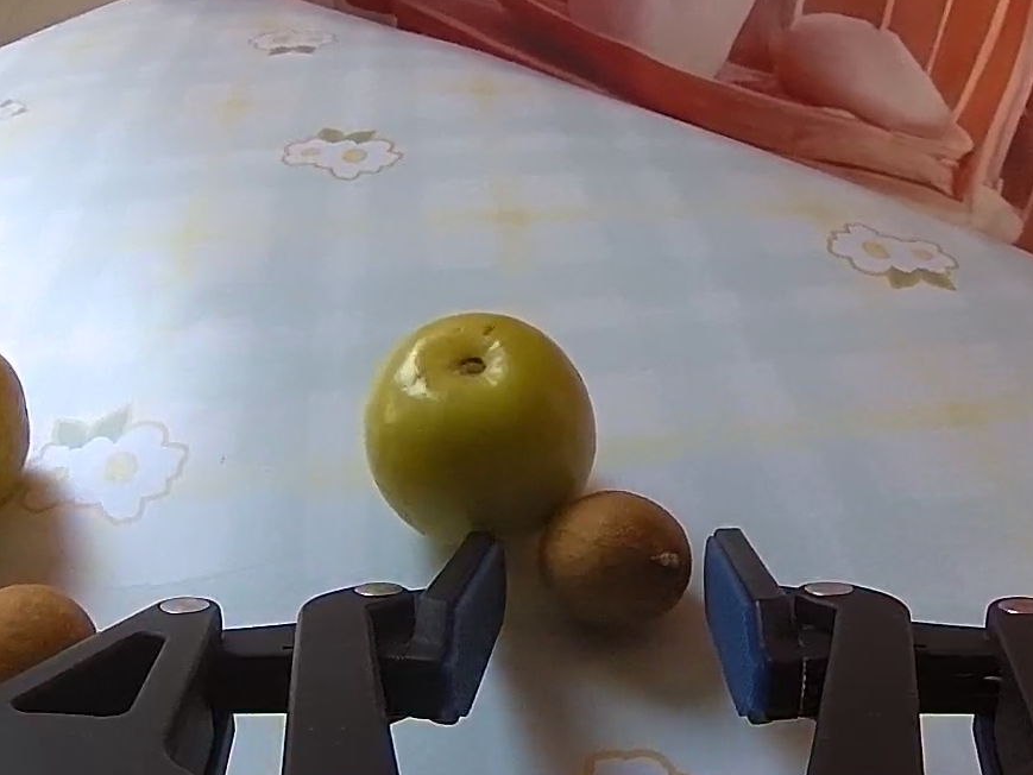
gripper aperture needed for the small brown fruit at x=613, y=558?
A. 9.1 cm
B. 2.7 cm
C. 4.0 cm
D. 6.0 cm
B.
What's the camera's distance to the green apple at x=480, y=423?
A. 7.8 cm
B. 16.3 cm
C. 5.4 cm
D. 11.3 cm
B.
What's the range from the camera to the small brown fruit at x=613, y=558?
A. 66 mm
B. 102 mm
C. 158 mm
C.
